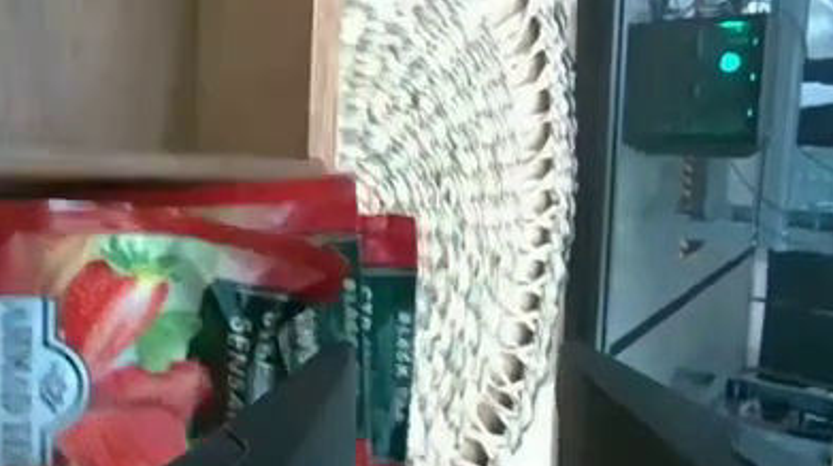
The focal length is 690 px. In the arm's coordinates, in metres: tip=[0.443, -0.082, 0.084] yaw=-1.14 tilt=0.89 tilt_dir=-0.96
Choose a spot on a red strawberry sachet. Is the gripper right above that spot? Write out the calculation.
Red strawberry sachet: at (141, 298)
Going straight down, the gripper lands at: (306, 320)
Offset right in the picture ≈ -0.025 m
Offset up in the picture ≈ 0.007 m
Picture right, in the arm's axes = (cos(yaw), sin(yaw)) = (cos(-1.14), sin(-1.14)) = (0.418, -0.909)
Picture up, in the arm's axes = (-sin(yaw), cos(yaw)) = (0.909, 0.418)
Move = offset right * picture right + offset up * picture up = -0.025 * (0.418, -0.909) + 0.007 * (0.909, 0.418) = (-0.004, 0.026) m
New position = tip + move = (0.443, -0.082) + (-0.004, 0.026) = (0.439, -0.056) m
Distance to move = sqrt((-0.004)^2 + 0.026^2) = 0.026 m
Lined up (within 0.02 m)? 0.026 >= 0.02, so no
